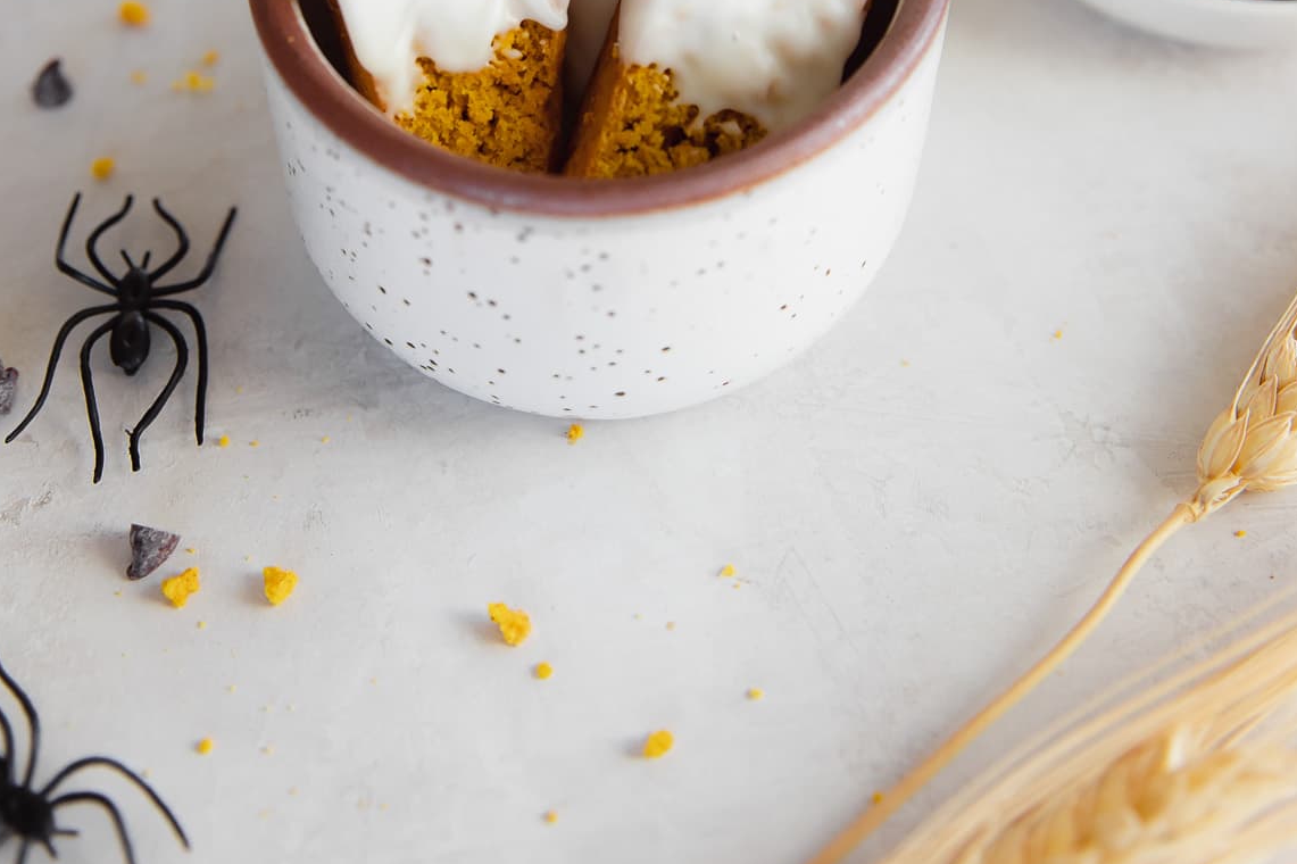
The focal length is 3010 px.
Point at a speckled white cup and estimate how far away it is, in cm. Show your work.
Location: (598, 246)
Opposite edges: (294, 206), (903, 219)
Span in the image = sqrt((903 - 294)^2 + (219 - 206)^2) = 609 px
Physical span ≈ 7.6 cm
Depth = focal length * physical span / span in the image = 3010 * 7.6 / 609 = 37.6 cm
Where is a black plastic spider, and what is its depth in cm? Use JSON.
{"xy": [6, 800], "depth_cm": 37.0}
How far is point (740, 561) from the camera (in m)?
0.40
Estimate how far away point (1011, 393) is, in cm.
42.2
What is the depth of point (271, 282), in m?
0.44
